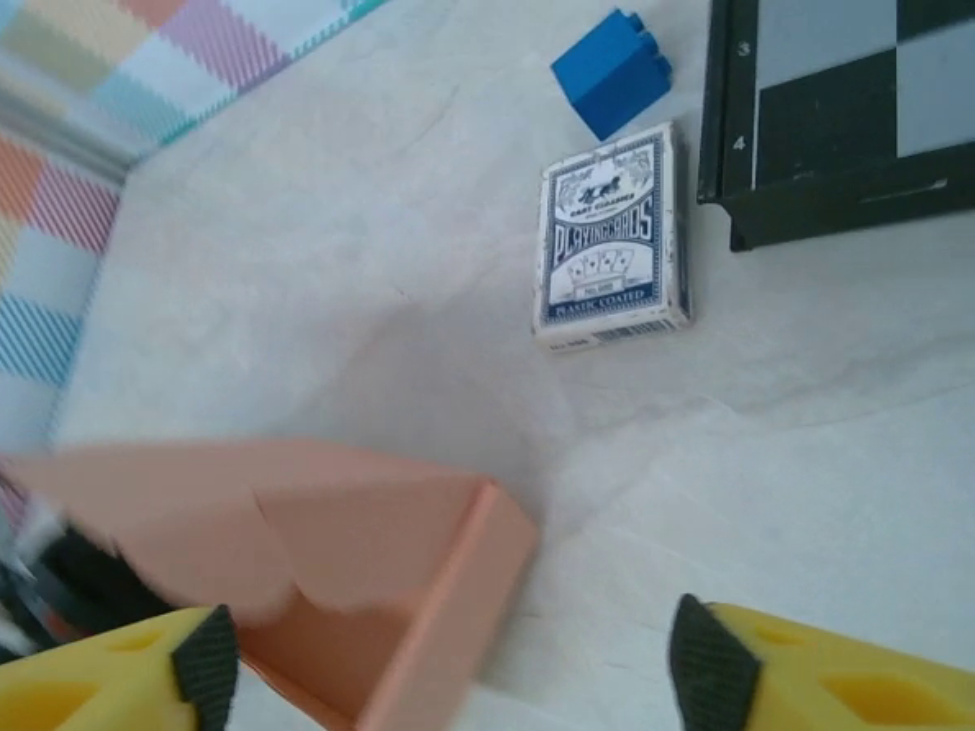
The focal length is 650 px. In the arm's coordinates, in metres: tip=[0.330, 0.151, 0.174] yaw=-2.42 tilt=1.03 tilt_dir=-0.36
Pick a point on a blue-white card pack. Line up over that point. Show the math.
Blue-white card pack: pixel (612, 266)
Spot straight below the gripper: (761, 651)
Gap right in the image ≈ -0.026 m
Gap up in the image ≈ 0.151 m
Image right, in the arm's axes = (cos(yaw), sin(yaw)) = (cos(-2.42), sin(-2.42)) = (-0.751, -0.661)
Image up, in the arm's axes = (-sin(yaw), cos(yaw)) = (0.661, -0.751)
Move = gap right × image right + gap up × image up = -0.026 × (-0.751, -0.661) + 0.151 × (0.661, -0.751) = (0.119, -0.096) m
Goal = tip + move = (0.330, 0.151) + (0.119, -0.096) = (0.449, 0.055) m
Distance to move = √(0.119² + (-0.096)²) = 0.153 m
Lined up already (within 0.02 m)? 0.153 ≥ 0.02, so no
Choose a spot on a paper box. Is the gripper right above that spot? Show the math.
Paper box: pixel (364, 569)
Spot straight below the gripper: (761, 651)
Gap right in the image ≈ -0.094 m
Gap up in the image ≈ 0.027 m
Image right, in the arm's axes = (cos(yaw), sin(yaw)) = (cos(-2.42), sin(-2.42)) = (-0.751, -0.661)
Image up, in the arm's axes = (-sin(yaw), cos(yaw)) = (0.661, -0.751)
Move = gap right × image right + gap up × image up = -0.094 × (-0.751, -0.661) + 0.027 × (0.661, -0.751) = (0.088, 0.042) m
Goal = tip + move = (0.330, 0.151) + (0.088, 0.042) = (0.418, 0.193) m
Distance to move = √(0.088² + 0.042²) = 0.098 m
Lined up (within 0.02 m)? 0.098 ≥ 0.02, so no
